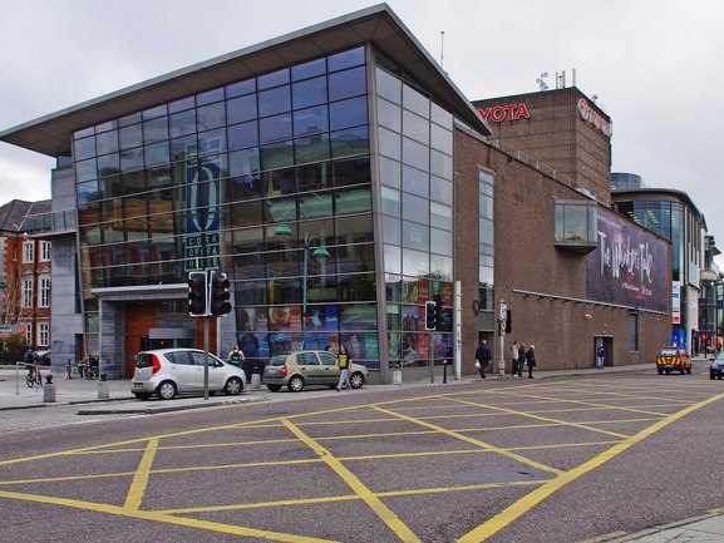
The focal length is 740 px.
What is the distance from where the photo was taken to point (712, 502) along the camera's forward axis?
25.8ft

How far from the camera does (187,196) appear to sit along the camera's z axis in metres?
36.3

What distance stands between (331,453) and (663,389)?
18.5 metres

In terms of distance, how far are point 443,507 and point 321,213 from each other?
2477 centimetres

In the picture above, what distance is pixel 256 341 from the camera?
1334 inches

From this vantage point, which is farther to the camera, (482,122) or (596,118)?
(596,118)

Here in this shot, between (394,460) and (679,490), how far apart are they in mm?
3606

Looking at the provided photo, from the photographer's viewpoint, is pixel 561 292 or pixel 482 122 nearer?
pixel 482 122

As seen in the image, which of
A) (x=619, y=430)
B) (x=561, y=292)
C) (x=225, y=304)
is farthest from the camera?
(x=561, y=292)

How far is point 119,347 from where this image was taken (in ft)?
128

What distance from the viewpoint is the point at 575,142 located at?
6377 cm

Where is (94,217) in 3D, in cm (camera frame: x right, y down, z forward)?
(-1456, -294, 4028)

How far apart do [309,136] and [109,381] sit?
51.2 feet

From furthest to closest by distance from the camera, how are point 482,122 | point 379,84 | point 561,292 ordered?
point 561,292 → point 482,122 → point 379,84

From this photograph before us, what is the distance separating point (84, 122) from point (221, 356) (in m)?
15.7

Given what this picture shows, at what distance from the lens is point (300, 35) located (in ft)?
97.8

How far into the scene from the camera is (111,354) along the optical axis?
38.5 metres

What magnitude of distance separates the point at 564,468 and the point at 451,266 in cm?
2643

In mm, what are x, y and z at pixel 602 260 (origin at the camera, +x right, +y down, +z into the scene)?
(18201, -854, 56298)

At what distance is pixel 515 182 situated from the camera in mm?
43414

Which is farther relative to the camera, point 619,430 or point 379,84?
point 379,84

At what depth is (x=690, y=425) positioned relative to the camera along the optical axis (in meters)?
14.5

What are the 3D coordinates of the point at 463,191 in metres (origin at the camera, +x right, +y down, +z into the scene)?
(5.09, -4.02, 37.25)
